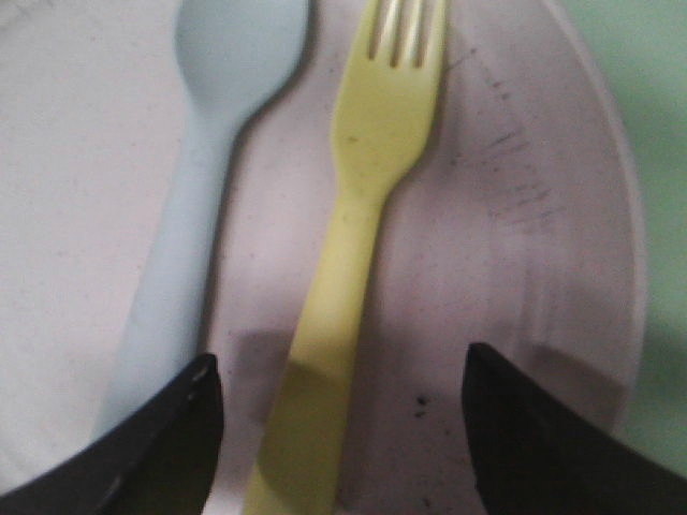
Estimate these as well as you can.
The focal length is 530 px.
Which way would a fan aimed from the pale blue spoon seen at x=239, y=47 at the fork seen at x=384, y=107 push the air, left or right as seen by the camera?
Right
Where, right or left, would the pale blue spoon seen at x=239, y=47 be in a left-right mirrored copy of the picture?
Right
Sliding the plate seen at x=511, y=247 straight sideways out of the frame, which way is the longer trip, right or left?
Left
